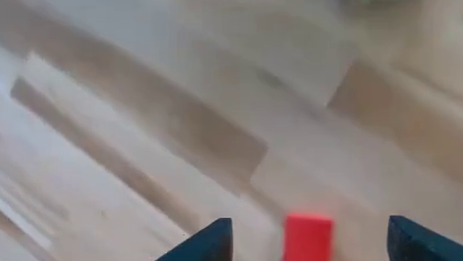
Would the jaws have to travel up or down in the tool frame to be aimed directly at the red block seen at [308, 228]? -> Shift down.
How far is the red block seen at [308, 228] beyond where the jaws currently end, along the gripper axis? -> The red block seen at [308, 228]: 10.6cm.
